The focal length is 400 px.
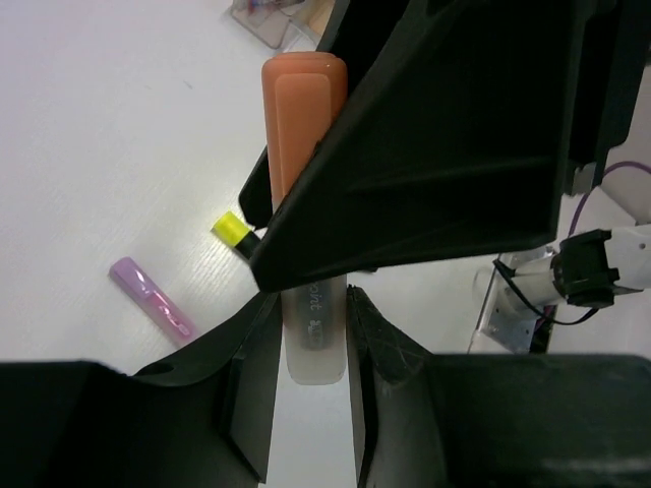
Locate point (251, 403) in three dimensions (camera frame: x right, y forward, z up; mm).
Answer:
(-18, 92, -37)

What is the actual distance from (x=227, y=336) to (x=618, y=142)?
0.11 meters

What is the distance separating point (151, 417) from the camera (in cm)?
4.9

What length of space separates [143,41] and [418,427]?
54.1cm

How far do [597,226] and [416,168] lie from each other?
76.5 centimetres

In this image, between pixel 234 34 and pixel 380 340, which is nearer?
pixel 380 340

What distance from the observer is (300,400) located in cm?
42.4

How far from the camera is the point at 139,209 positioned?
409 mm

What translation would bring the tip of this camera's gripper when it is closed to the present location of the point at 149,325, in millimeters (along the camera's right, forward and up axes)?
(-168, 235, -61)

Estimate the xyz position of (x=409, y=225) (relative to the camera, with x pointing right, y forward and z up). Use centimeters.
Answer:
(2.1, 10.6, 0.5)

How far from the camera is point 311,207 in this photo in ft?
0.32

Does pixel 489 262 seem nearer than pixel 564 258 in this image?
No

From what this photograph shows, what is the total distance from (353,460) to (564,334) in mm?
388

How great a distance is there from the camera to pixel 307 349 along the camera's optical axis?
0.475 feet

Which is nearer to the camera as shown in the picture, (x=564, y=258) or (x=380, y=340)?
(x=380, y=340)

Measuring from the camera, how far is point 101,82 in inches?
16.85

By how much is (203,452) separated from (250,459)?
3.1 cm

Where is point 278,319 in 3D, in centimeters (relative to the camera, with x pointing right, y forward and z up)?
(-1.7, 13.3, -2.5)

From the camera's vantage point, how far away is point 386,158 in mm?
94

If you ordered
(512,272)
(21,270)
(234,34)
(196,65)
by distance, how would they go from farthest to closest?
(512,272) > (234,34) > (196,65) > (21,270)

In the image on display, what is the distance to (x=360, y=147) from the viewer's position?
9.2cm

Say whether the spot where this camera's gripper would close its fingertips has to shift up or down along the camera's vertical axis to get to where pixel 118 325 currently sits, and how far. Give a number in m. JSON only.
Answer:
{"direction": "down", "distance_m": 0.059}

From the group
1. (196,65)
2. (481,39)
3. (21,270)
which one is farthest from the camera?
(196,65)

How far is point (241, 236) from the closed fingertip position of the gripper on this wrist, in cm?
29.8

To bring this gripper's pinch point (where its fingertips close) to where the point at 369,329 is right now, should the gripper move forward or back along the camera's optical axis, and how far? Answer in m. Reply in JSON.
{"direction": "back", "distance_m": 0.053}

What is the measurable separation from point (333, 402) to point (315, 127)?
1.278 feet

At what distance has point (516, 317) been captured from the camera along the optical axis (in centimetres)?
56.5
